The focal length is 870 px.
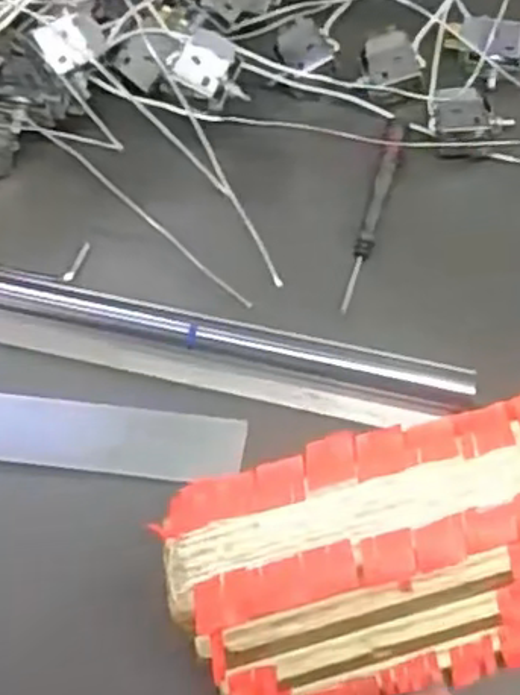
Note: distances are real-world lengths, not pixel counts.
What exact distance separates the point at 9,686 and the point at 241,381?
0.187 meters

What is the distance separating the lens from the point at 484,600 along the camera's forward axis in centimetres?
40.0

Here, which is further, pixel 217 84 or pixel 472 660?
pixel 217 84

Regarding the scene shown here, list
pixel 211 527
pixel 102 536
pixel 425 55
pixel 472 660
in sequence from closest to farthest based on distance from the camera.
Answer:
pixel 211 527 → pixel 472 660 → pixel 102 536 → pixel 425 55

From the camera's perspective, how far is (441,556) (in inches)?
13.77

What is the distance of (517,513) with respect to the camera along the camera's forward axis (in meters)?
0.348

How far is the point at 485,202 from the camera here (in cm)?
55.6

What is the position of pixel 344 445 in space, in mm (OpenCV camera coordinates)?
(36, 39, 366)

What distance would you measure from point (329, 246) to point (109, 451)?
0.181 metres

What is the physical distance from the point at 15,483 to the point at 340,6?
1.252ft

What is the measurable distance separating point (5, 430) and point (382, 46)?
341 millimetres

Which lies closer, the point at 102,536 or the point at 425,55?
the point at 102,536

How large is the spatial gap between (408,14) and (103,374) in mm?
326

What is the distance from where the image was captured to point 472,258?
554 millimetres

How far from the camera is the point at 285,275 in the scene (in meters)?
0.566

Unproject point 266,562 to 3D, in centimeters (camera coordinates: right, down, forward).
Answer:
(0.4, 8.1, 35.5)

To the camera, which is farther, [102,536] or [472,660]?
[102,536]

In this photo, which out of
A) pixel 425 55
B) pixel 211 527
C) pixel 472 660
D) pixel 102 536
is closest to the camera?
pixel 211 527

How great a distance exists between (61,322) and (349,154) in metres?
0.215

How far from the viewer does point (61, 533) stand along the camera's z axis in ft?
1.675

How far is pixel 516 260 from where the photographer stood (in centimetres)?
54.6

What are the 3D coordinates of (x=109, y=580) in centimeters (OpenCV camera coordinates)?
(-7.6, 11.9, 50.0)

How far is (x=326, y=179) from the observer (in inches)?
23.01
